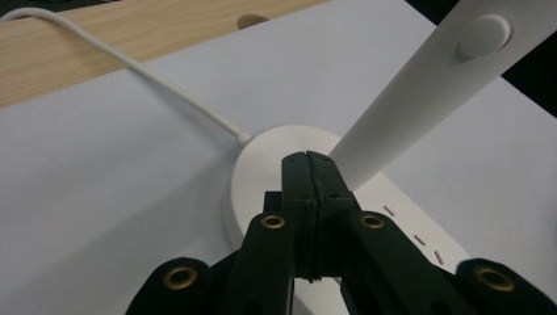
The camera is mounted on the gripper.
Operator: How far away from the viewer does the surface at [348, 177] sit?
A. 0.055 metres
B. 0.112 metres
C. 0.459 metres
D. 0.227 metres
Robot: B
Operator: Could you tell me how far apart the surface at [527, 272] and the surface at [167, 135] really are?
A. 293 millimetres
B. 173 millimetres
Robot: A
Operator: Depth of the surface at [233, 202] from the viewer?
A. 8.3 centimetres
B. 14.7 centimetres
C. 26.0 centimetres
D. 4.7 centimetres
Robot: B
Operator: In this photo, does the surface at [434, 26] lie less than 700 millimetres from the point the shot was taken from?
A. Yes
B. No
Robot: A
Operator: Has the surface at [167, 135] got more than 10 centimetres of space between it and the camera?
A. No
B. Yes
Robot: B
